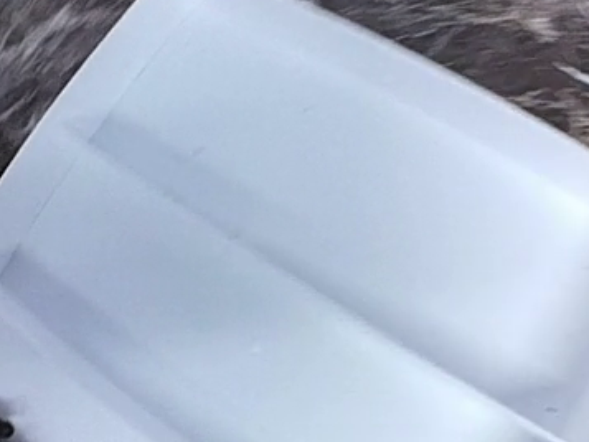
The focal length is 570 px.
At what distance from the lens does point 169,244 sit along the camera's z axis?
249 millimetres

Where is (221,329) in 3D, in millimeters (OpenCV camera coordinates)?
(-31, 45, 235)

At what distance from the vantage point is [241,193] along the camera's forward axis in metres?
0.251

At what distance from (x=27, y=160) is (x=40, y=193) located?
0.022 m

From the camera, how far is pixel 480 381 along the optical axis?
21.3 centimetres

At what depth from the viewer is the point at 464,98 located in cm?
22.3

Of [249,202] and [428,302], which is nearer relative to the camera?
[428,302]

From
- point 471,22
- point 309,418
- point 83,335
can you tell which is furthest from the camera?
point 471,22

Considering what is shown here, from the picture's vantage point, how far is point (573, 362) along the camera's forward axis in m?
0.209

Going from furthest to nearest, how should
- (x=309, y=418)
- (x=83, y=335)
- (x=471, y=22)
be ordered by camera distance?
(x=471, y=22) → (x=83, y=335) → (x=309, y=418)

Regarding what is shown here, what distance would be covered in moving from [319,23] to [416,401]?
168mm

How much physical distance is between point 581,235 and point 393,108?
0.333ft

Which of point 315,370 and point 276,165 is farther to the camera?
point 276,165

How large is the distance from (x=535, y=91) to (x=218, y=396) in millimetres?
200

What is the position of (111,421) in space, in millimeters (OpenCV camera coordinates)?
(-81, 87, 230)

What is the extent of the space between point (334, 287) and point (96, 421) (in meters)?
0.121

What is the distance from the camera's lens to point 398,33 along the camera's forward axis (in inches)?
10.52

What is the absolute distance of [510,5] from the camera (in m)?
0.264

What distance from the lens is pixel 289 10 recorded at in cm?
25.0

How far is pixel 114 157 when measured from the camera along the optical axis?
0.874 ft

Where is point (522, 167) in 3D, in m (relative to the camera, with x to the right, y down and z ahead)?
(0.099, -0.024, 0.232)

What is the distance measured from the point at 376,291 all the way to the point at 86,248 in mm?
135

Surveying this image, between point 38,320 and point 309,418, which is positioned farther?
point 38,320
